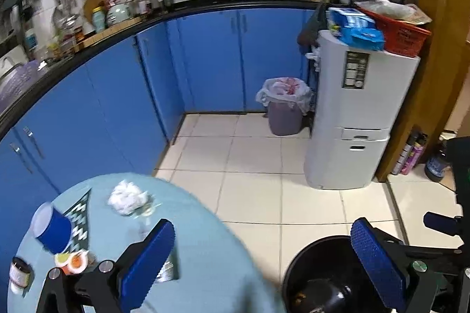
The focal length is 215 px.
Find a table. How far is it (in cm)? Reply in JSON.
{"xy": [200, 287], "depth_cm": 20.6}
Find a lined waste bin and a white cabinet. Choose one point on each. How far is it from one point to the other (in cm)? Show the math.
Lined waste bin: pixel (285, 106), depth ~ 117.9 cm
White cabinet: pixel (353, 124), depth ~ 76.1 cm
Gap across the image ~ 27.5 cm
Depth gap = 117.9 - 76.1 = 41.8 cm
Total distance = sqrt(gap across the image**2 + depth gap**2) = sqrt(27.5**2 + 41.8**2) = 50.0 cm
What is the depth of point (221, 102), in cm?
145.5
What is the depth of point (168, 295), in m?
0.198
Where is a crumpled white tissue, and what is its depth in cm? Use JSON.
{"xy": [126, 197], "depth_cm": 26.5}
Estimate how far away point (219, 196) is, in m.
1.035
